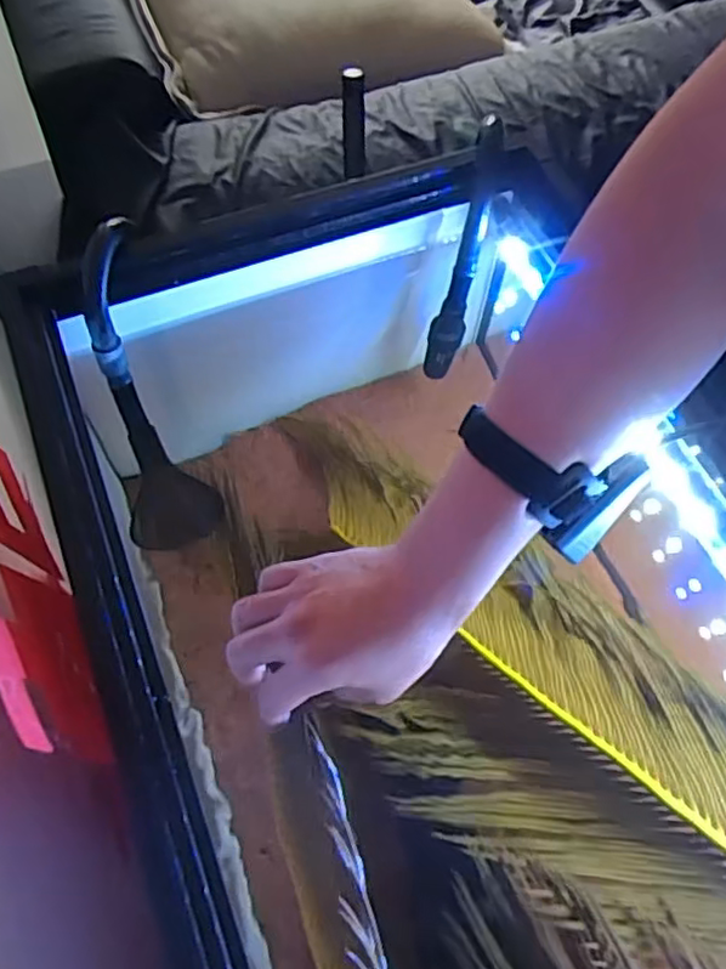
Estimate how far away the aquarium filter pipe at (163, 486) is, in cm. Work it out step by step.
Edges: (113, 218), (182, 548)
Physical span ≈ 23.7 cm
Apparent span = sqrt((182 - 113)^2 + (548 - 218)^2) = 337 px
Focal length ≈ 740 px
Depth = focal length * physical span / apparent span = 740 * 23.7 / 337 = 52.0 cm
